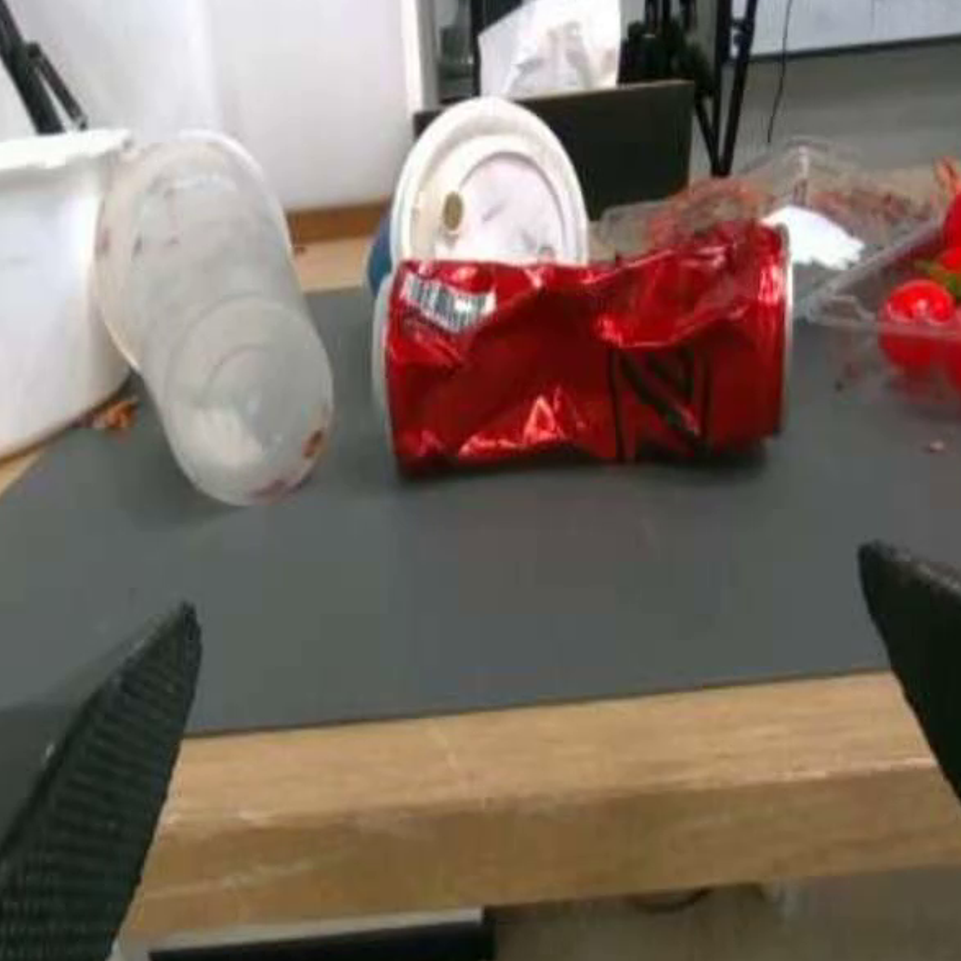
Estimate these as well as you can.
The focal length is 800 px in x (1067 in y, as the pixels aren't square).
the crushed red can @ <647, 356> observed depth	10 inches
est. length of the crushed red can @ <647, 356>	5 inches
